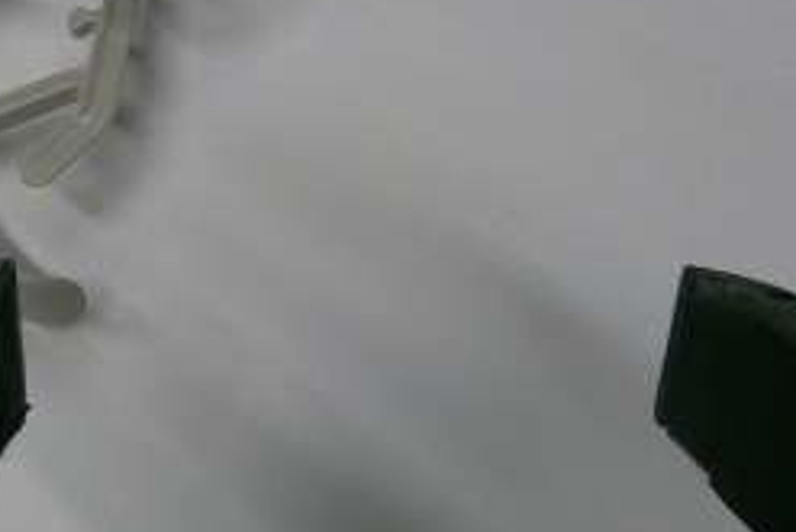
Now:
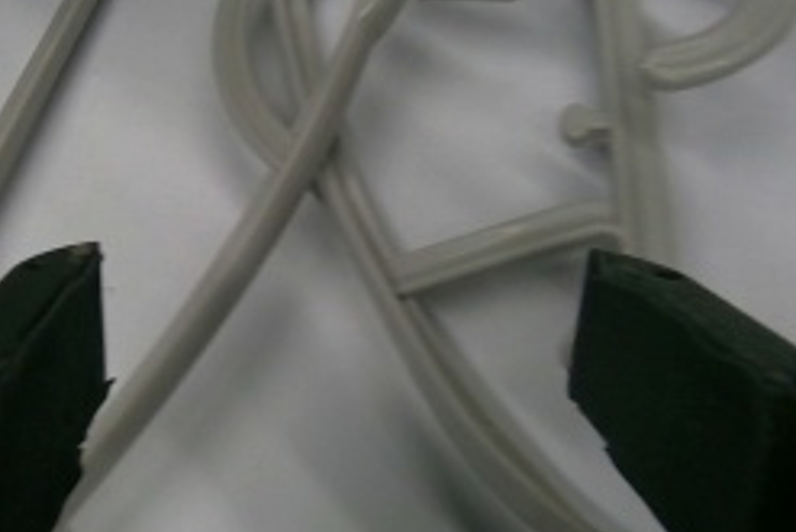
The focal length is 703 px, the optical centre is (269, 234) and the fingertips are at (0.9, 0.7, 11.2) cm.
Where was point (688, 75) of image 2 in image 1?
out of view
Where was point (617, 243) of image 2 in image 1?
[78, 94]
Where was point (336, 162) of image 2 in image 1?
out of view
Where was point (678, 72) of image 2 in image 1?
out of view
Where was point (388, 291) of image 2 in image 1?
out of view
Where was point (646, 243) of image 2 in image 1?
[95, 91]
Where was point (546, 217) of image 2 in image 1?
[34, 83]
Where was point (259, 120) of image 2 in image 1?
out of view
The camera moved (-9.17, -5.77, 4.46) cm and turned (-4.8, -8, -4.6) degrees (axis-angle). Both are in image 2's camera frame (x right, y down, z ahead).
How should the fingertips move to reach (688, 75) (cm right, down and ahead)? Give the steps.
In image 1: out of view, so can't triangulate
Estimated depth ≈ 14.3 cm
Right of the camera = (x − centre x) × depth / focal length = (688 − 269) × 14.3 / 703 = 8.5 cm
Down from the camera = (y − centre y) × depth / focal length = (75 − 234) × 14.3 / 703 = -3.2 cm
From the fingertips = (right, down, depth) − fingertips = (8.5, -3.2, 14.3) − (0.9, 0.7, 11.2) = (7.6, -3.9, 3.1) cm
Between the fingers? no
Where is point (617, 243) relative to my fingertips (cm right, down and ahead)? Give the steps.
In image 1: (78, 94)
Lens distortion: small
Without the rotation = (78, 94) rotated by (4.8, 8, 4.6) degrees = (191, 25)
Disparity in x = 191 − 617 = -426 px
Pixels from centre = 191 − 269 = -78 px
Depth = (focal length × move right − pixels from centre × move ahead) / disparity = (703 × (-9.17) − (-78) × 4.46) / (-426) = (-6446.51 − (-347.88)) / (-426) = -6098.63 / (-426) = 14.3 cm
Right of the camera = (x − centre x) × depth / focal length = (617 − 269) × 14.3 / 703 = 7.1 cm
Down from the camera = (y − centre y) × depth / focal length = (243 − 234) × 14.3 / 703 = 0.2 cm
From the fingertips = (right, down, depth) − fingertips = (7.1, 0.2, 14.3) − (0.9, 0.7, 11.2) = (6.2, -0.5, 3.1) cm
Between the fingers? no
